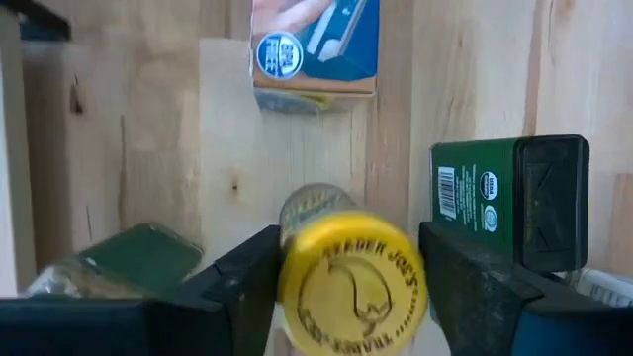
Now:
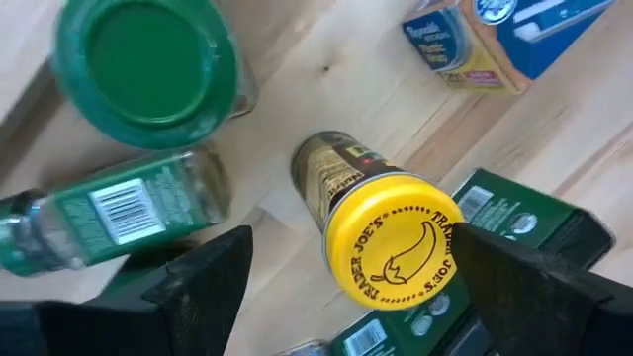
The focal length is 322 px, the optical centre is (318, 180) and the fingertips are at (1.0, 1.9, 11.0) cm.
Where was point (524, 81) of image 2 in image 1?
[368, 82]
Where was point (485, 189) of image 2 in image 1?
[446, 166]
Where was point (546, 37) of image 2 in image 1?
[350, 39]
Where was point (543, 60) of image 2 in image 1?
[369, 55]
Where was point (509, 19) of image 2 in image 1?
[306, 56]
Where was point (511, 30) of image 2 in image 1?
[316, 60]
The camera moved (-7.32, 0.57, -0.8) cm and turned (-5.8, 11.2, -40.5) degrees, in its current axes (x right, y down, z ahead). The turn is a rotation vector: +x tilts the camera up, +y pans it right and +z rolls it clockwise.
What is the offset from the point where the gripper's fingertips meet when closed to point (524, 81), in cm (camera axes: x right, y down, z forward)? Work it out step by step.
Match in image 1: (368, 82)
Lens distortion: small
With the camera's turn undone = (368, 82) rotated by (5.8, -11.2, 40.5) degrees = (373, 87)
Shift in x = 373 − 524 = -151 px
Pixels from centre = 373 − 318 = 55 px
Depth = (focal length × move right − pixels from centre × move ahead) / shift = (322 × (-7.32) − 55 × (-0.8)) / (-151) = (-2357.04 − (-44)) / (-151) = -2313.04 / (-151) = 15.3 cm
Right of the camera ≈ 9.9 cm
Down from the camera ≈ -4.8 cm
From the fingertips = (right, down, depth) − fingertips = (9.9, -4.8, 15.3) − (1.0, 1.9, 11.0) = (8.9, -6.7, 4.3) cm
Between the fingers? no
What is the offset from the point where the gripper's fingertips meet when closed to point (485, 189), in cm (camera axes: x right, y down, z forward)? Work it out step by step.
Match in image 1: (446, 166)
Lens distortion: small
With the camera's turn undone = (446, 166) rotated by (5.8, -11.2, 40.5) degrees = (373, 199)
Shift in x = 373 − 485 = -112 px
Pixels from centre = 373 − 318 = 55 px
Depth = (focal length × move right − pixels from centre × move ahead) / shift = (322 × (-7.32) − 55 × (-0.8)) / (-112) = (-2357.04 − (-44)) / (-112) = -2313.04 / (-112) = 20.7 cm
Right of the camera = (x − centre x) × depth / focal length = (485 − 318) × 20.7 / 322 = 10.7 cm
Down from the camera = (y − centre y) × depth / focal length = (189 − 180) × 20.7 / 322 = 0.6 cm
From the fingertips = (right, down, depth) − fingertips = (10.7, 0.6, 20.7) − (1.0, 1.9, 11.0) = (9.7, -1.3, 9.7) cm
Between the fingers? no
